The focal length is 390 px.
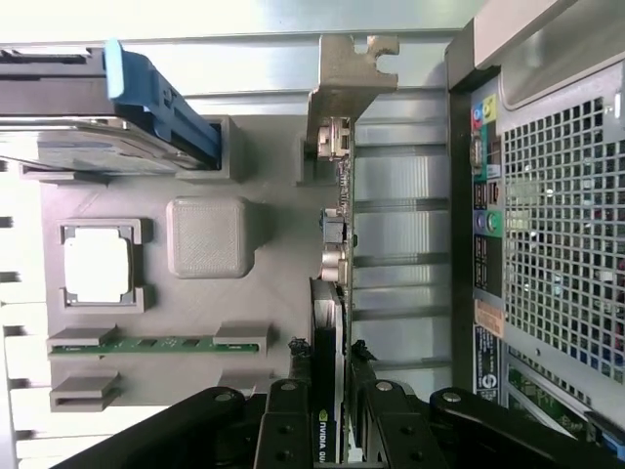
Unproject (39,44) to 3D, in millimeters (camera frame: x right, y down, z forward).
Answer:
(-193, -138, 270)

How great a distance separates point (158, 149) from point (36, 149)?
0.052 metres

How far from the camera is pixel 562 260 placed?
176mm

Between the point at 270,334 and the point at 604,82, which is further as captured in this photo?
the point at 270,334

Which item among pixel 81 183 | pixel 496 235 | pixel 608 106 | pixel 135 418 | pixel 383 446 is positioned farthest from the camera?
pixel 135 418

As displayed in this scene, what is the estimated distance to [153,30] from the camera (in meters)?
0.269

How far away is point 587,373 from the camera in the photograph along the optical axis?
0.533 feet

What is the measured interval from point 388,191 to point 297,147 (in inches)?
3.20

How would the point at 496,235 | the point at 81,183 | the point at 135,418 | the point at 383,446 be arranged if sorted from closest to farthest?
the point at 383,446 → the point at 496,235 → the point at 81,183 → the point at 135,418

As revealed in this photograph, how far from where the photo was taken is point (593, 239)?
0.156 meters

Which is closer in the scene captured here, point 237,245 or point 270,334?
point 237,245

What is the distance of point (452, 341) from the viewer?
0.898ft

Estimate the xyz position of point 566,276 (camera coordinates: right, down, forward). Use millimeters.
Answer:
(118, 17, 175)

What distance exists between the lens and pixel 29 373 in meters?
0.285

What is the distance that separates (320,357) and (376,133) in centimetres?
18.7

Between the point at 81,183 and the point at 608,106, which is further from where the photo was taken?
the point at 81,183

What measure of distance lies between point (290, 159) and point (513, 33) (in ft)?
0.487

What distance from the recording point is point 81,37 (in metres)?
0.269

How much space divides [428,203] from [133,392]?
0.256 m

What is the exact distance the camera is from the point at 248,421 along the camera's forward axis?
0.316ft

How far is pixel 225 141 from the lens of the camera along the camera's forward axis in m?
0.231

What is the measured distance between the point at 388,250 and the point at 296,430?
8.34 inches

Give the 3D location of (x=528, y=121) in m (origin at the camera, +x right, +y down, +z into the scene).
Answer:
(0.112, -0.061, 0.197)
